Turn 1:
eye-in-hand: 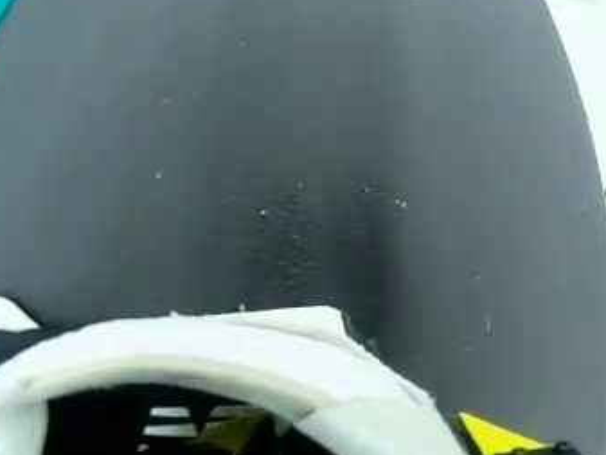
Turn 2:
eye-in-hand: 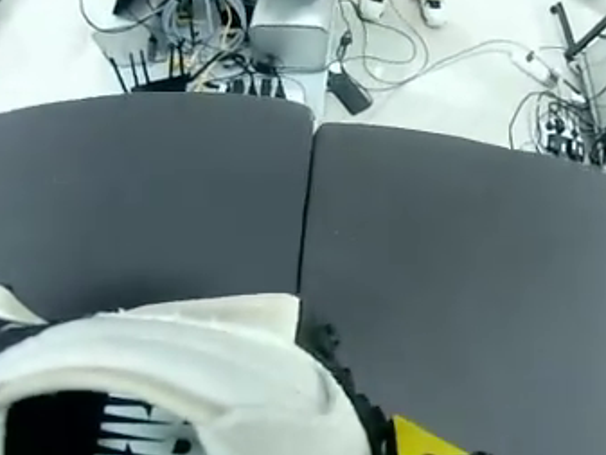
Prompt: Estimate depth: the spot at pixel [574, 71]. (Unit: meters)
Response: Its depth is about 1.308m.

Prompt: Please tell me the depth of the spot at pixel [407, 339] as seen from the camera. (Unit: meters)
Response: I'd estimate 0.361m.

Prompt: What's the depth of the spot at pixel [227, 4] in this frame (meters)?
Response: The camera is 1.034m from the spot at pixel [227, 4].

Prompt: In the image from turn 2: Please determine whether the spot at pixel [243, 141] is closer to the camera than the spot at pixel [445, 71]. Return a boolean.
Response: True

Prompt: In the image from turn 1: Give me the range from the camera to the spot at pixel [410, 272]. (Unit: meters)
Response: Somewhere near 0.154m.

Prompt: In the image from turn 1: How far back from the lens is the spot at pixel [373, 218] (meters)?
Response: 0.158m or so.

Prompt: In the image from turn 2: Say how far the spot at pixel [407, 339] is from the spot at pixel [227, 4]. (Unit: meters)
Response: Straight line: 1.121m.

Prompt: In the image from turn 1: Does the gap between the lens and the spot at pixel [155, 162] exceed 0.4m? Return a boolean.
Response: False

